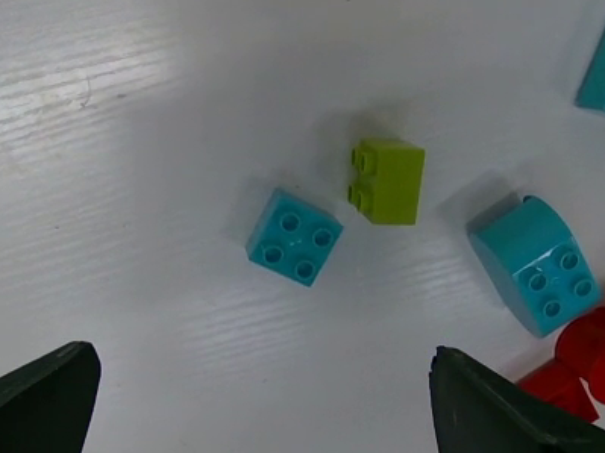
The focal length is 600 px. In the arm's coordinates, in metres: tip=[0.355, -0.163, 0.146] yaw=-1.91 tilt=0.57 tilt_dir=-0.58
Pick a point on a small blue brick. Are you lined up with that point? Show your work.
Small blue brick: pixel (294, 237)
Going straight down, the gripper lands at: (224, 234)
Gap right in the image ≈ 0.029 m
Gap up in the image ≈ 0.003 m
Image right, in the arm's axes = (cos(yaw), sin(yaw)) = (cos(-1.91), sin(-1.91)) = (-0.333, -0.943)
Image up, in the arm's axes = (-sin(yaw), cos(yaw)) = (0.943, -0.333)
Move = gap right × image right + gap up × image up = 0.029 × (-0.333, -0.943) + 0.003 × (0.943, -0.333) = (-0.007, -0.028) m
Goal = tip + move = (0.355, -0.163) + (-0.007, -0.028) = (0.348, -0.191) m
Distance to move = √((-0.007)² + (-0.028)²) = 0.029 m
Lined up (within 0.02 m)? 0.029 ≥ 0.02, so no
